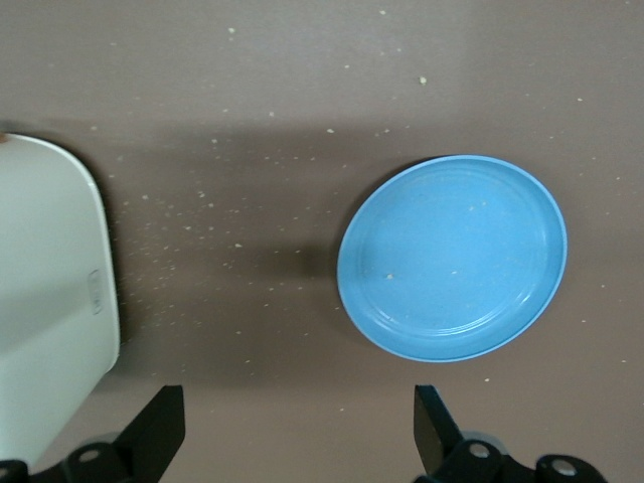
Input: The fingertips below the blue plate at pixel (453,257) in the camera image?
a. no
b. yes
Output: b
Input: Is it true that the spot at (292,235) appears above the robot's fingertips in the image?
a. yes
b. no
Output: a
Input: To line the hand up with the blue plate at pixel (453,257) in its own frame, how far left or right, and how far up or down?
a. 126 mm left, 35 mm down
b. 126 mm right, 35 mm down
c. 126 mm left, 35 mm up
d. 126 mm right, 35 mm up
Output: d
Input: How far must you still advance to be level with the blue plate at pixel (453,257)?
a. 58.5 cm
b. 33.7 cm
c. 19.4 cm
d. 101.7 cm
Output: c
